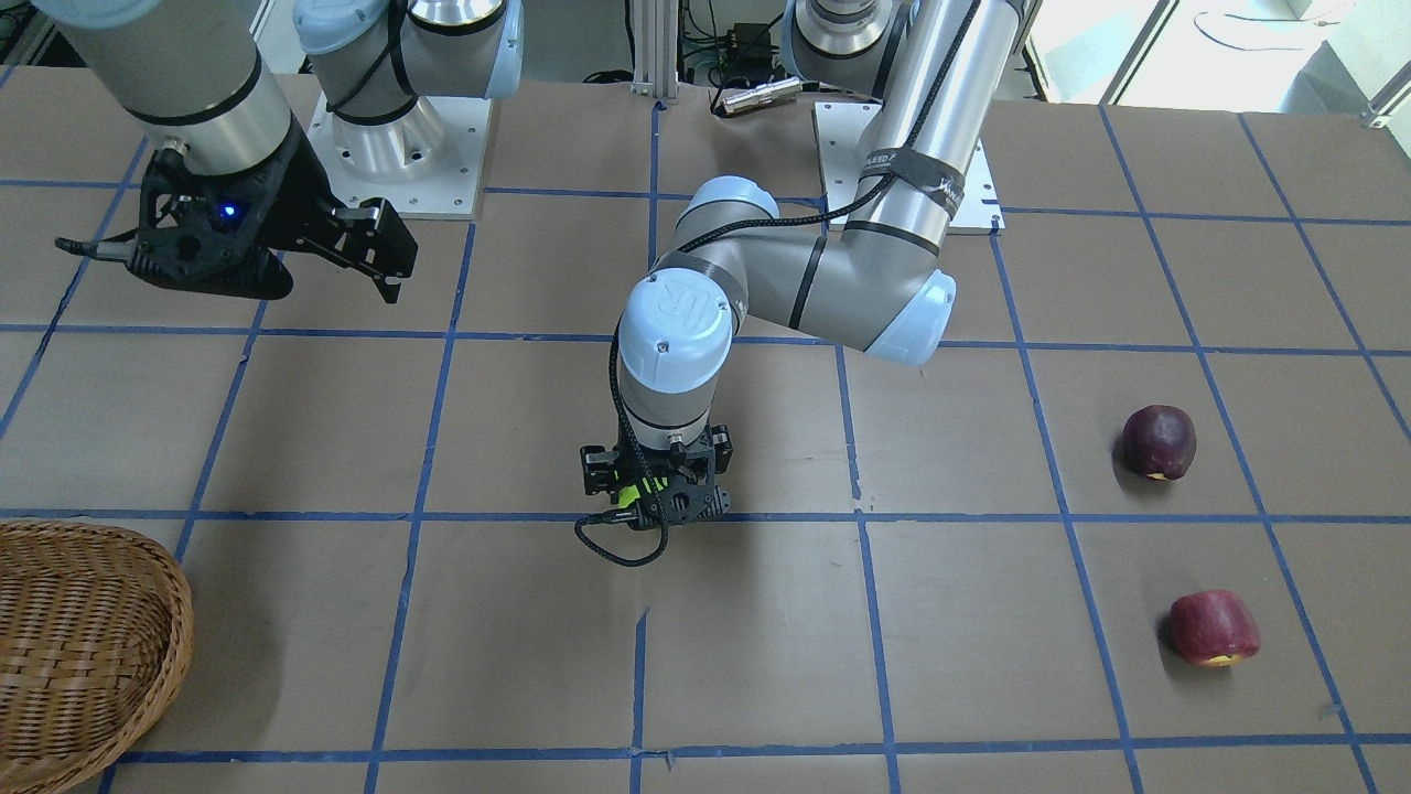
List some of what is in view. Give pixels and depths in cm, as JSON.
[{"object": "dark red apple", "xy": [1162, 444], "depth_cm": 85.9}, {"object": "bright red apple", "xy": [1209, 629], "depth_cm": 75.5}, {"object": "wicker basket", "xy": [96, 621], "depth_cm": 75.1}, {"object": "silver flashlight", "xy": [771, 90], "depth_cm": 119.2}, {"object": "aluminium frame post", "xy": [655, 62], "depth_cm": 114.5}]
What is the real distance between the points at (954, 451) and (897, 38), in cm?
51.2
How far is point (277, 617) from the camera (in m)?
0.781
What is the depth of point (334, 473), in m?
0.862
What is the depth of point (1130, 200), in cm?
113.4
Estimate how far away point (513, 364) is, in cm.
94.4
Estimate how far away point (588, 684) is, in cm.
76.3
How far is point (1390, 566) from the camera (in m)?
0.868
